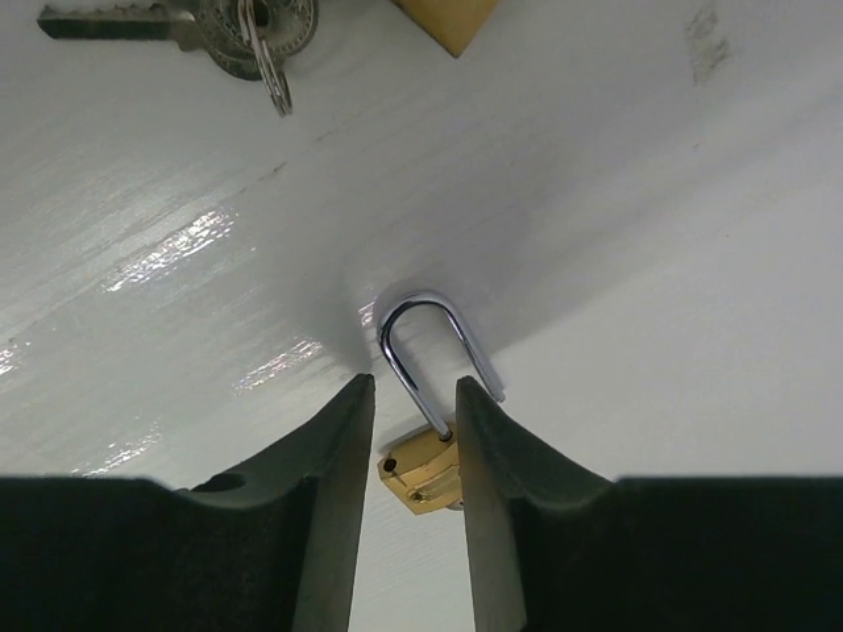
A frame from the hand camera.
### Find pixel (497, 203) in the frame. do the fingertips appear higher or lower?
lower

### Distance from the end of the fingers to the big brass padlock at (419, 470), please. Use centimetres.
3.5 cm

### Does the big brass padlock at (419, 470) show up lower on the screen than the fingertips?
yes

